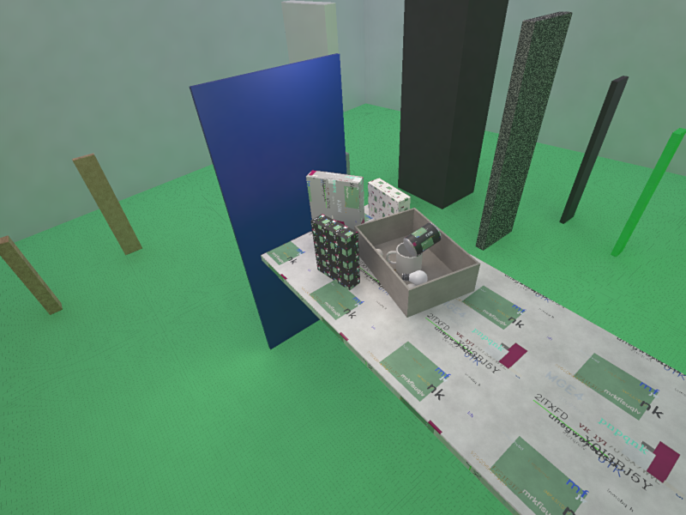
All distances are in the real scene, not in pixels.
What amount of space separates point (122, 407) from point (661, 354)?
111.25 inches

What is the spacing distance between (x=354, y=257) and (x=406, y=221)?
349 mm

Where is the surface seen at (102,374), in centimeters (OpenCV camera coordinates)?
(-134.4, 65.4, 205.1)

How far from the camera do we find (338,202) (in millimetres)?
1337

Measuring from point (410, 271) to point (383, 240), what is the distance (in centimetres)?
21.6

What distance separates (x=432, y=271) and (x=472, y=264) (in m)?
0.161

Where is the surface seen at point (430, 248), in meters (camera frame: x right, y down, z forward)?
(0.334, -0.034, 1.394)

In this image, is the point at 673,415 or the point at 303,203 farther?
the point at 303,203

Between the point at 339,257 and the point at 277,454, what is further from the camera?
the point at 277,454

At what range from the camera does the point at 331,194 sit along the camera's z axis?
1328 millimetres

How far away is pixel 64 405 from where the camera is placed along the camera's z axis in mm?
1917

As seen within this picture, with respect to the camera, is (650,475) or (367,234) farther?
(367,234)

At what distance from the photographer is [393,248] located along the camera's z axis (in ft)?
4.680

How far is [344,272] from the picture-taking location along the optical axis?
123.1cm

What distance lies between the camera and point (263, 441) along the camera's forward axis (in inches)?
67.24

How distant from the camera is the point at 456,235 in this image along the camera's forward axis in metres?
2.841

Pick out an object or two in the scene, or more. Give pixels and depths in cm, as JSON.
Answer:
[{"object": "box", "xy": [337, 196], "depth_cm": 132.5}, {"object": "mug", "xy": [406, 262], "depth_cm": 126.2}]

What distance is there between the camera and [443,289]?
45.28 inches
